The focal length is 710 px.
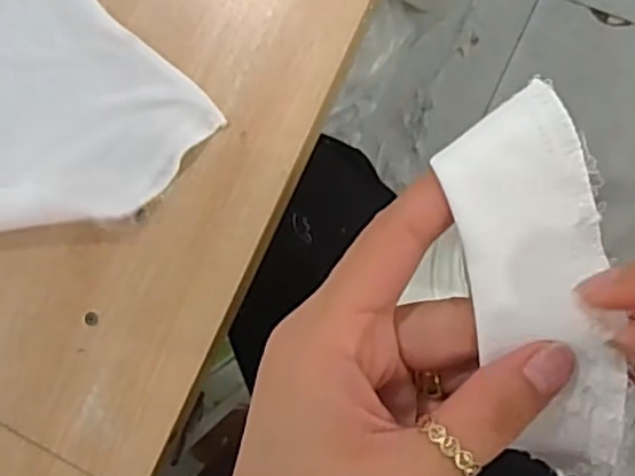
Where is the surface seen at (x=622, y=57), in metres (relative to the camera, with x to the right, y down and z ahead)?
(0.474, -0.281, 1.121)

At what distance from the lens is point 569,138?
0.625 feet

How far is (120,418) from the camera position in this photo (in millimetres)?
408

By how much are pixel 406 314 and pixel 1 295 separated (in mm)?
306

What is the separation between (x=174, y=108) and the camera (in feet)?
1.326

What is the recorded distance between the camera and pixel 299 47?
39.7cm

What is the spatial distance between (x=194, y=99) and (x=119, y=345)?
0.487 feet

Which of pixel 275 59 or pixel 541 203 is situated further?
pixel 275 59

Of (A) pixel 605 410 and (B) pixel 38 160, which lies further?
(B) pixel 38 160

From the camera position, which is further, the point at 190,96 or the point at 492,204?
the point at 190,96

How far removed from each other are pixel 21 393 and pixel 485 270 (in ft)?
1.066

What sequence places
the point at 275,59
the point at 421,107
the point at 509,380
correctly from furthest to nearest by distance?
1. the point at 421,107
2. the point at 275,59
3. the point at 509,380

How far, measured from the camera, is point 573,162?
0.191m

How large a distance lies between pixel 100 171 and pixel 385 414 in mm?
279

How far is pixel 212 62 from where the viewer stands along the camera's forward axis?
0.403 m

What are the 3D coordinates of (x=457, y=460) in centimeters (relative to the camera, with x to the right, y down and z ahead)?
(3.4, 5.4, 17.6)

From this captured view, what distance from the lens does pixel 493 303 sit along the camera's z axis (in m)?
0.193

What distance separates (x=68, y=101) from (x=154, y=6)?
75 mm

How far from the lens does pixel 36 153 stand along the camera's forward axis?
415 millimetres

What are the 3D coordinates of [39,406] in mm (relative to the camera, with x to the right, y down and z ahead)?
(-163, 99, 413)

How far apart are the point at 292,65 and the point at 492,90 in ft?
2.689

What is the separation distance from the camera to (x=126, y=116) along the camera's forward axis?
40.8 centimetres

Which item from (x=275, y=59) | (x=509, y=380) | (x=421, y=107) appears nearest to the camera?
(x=509, y=380)
